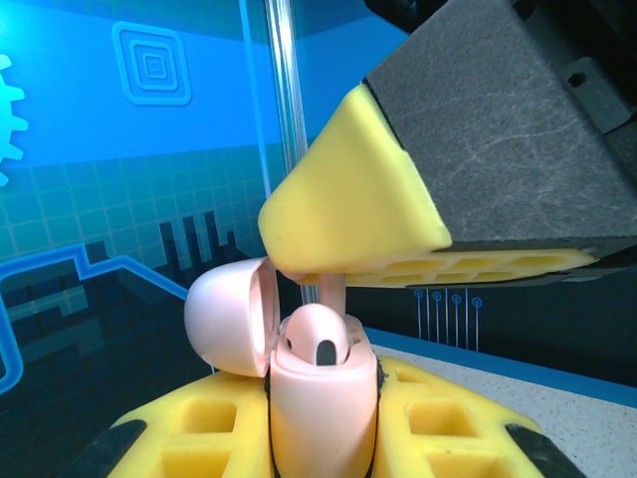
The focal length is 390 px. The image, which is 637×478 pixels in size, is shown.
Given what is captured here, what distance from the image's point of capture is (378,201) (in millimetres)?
66

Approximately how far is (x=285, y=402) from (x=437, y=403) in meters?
0.03

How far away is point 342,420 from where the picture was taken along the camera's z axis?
64 mm

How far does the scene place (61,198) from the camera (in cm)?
50.5

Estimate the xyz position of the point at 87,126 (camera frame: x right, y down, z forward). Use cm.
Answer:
(-31.7, -15.3, 52.5)

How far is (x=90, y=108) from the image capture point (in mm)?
528

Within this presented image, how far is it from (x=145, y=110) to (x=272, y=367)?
619mm

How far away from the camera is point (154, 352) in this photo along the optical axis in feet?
2.02

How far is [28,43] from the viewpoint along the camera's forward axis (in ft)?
1.54

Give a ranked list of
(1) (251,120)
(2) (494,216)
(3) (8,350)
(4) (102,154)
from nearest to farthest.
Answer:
(2) (494,216) → (3) (8,350) → (4) (102,154) → (1) (251,120)

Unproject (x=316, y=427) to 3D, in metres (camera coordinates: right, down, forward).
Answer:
(0.000, 0.031, 0.064)

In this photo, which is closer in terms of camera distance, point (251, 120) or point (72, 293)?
point (72, 293)

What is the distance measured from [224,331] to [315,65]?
2.554 feet

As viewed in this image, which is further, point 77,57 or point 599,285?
point 599,285

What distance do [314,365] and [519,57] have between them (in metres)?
0.06

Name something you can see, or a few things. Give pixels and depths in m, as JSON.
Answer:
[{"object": "pale pink earbud", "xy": [320, 337], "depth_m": 0.068}, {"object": "pale pink charging case", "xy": [320, 408], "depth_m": 0.063}]

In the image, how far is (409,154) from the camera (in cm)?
6.4

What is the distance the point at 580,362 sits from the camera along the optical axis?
1.971ft
